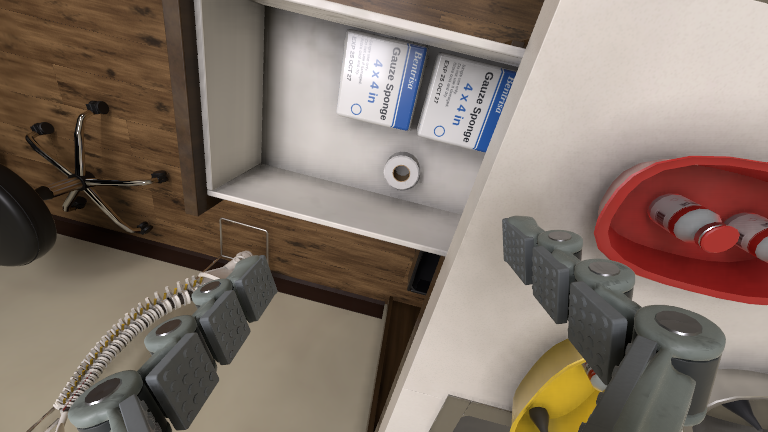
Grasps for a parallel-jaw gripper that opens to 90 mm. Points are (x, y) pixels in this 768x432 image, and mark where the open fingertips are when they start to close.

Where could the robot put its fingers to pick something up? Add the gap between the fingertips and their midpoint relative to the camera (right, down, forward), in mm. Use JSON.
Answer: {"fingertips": [[655, 241], [713, 192]], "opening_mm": 47, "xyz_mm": [222, 2, 221]}

